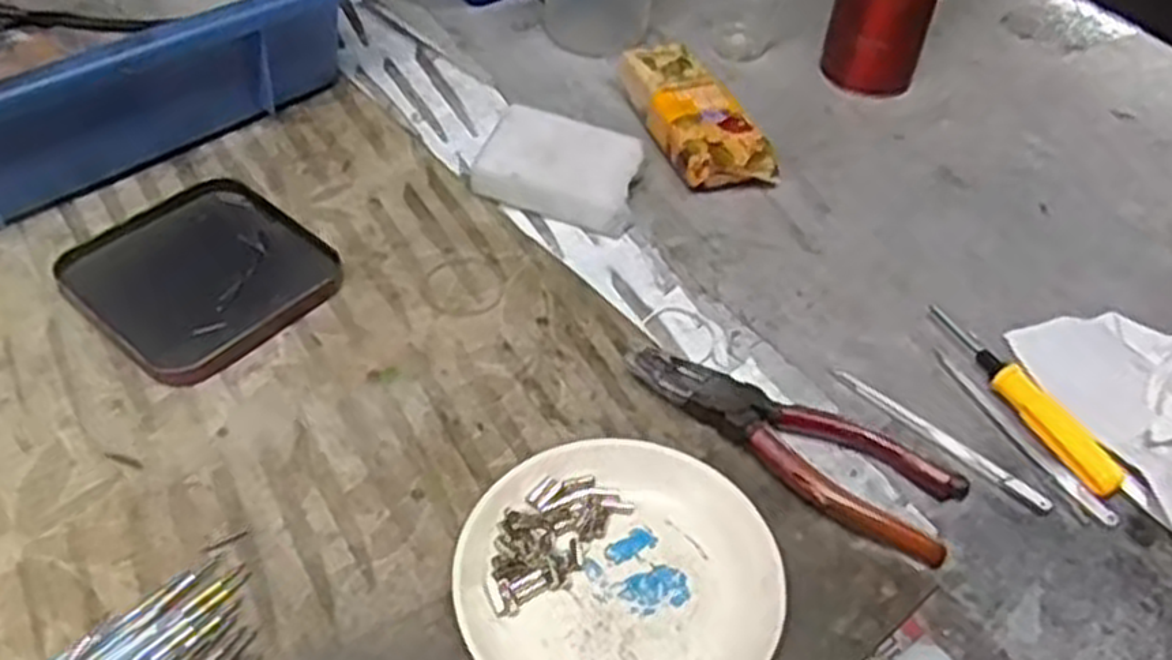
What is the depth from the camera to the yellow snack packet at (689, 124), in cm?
58.8
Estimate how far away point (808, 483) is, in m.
0.439
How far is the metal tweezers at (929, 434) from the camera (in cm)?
45.8
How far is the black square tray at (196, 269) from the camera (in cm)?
48.8
